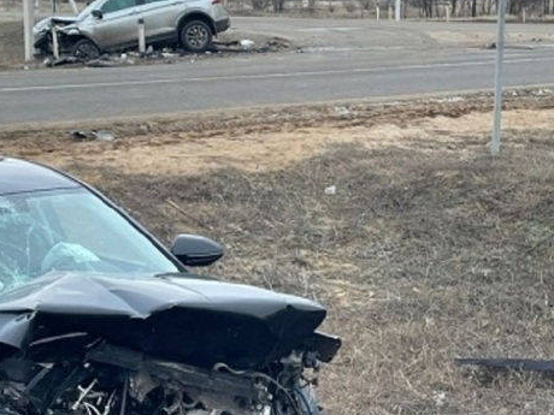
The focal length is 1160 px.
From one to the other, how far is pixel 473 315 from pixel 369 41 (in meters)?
23.8

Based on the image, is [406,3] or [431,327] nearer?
[431,327]

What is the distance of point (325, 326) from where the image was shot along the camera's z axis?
7680 mm

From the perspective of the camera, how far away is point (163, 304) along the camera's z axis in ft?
12.6

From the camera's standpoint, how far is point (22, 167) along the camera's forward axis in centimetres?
537

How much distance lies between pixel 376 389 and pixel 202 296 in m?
2.72

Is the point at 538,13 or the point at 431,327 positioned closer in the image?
the point at 431,327

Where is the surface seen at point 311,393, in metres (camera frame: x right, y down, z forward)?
(0.13, 0.71, 4.46)

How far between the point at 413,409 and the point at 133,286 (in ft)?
8.86

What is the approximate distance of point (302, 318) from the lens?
4.10 meters

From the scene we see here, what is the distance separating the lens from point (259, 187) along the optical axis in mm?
10461

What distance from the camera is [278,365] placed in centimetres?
417

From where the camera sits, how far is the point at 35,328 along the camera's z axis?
12.1ft

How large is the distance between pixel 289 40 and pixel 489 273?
21801mm

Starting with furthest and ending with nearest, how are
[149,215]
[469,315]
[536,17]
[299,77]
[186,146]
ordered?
[536,17], [299,77], [186,146], [149,215], [469,315]

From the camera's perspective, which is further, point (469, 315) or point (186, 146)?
point (186, 146)

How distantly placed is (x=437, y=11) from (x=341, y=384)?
202 ft

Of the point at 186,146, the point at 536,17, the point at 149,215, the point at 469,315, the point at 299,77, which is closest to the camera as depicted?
the point at 469,315

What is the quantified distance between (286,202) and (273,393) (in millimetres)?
6171

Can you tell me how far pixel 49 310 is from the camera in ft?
12.2

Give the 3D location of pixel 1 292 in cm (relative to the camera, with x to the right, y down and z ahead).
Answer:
(-104, 32, 436)

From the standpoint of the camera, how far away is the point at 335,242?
964 cm

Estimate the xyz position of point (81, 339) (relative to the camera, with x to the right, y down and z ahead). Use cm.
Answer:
(-64, 43, 377)
